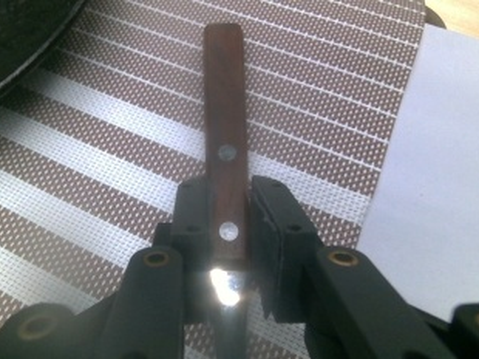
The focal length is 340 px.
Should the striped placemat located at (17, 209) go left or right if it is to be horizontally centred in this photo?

right

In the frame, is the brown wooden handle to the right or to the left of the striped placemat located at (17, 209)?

right

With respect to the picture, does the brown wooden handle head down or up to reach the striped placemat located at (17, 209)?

down

